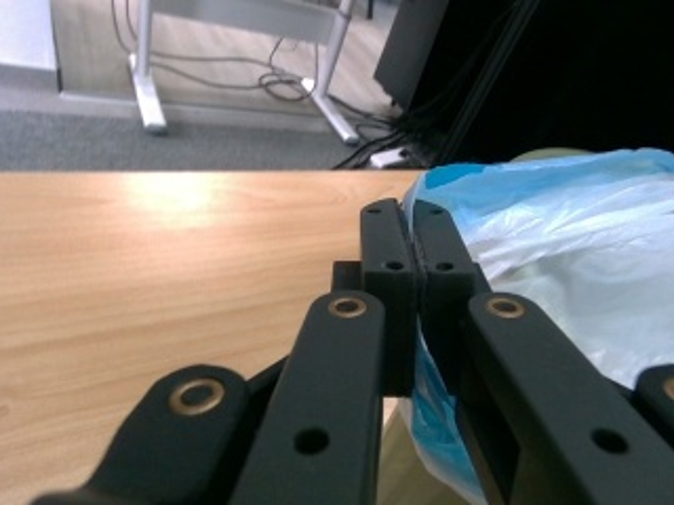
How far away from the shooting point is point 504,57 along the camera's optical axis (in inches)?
55.89

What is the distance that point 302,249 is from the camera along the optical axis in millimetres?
404

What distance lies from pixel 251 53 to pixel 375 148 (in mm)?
837

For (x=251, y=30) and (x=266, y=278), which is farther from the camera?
(x=251, y=30)

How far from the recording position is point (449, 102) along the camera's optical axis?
174.5 cm

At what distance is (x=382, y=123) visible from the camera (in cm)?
214.5

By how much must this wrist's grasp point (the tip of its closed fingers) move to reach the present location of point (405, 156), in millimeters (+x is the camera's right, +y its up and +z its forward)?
(284, 409, 1847)

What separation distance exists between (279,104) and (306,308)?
1762 mm

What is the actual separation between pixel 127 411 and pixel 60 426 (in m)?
0.031

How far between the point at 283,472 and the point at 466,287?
48 mm

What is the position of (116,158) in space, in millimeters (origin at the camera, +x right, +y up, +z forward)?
(-644, 276, 1393)

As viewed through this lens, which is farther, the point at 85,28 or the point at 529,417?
the point at 85,28

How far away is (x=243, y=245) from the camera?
38.6 cm

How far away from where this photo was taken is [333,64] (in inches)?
78.24

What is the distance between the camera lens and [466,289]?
0.270ft

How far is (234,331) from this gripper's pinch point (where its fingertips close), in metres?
0.237

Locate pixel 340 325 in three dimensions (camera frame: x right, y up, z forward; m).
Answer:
(0.001, -0.011, 0.072)

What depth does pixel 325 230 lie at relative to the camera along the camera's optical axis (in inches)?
17.05

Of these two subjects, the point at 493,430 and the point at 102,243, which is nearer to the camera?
the point at 493,430

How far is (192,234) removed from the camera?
378 millimetres

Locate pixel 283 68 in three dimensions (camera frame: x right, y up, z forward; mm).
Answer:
(-254, 887, 2220)

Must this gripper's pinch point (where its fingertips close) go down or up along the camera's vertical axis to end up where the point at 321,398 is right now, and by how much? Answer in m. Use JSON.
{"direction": "down", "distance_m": 0.023}

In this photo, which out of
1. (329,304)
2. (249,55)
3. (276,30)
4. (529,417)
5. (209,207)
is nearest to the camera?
(529,417)

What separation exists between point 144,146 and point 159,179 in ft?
3.883

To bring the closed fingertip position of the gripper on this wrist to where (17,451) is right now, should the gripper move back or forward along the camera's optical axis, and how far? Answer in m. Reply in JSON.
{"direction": "forward", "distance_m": 0.127}

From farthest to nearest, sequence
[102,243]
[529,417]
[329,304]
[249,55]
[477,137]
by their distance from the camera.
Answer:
1. [249,55]
2. [477,137]
3. [102,243]
4. [329,304]
5. [529,417]

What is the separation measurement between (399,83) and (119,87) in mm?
1091
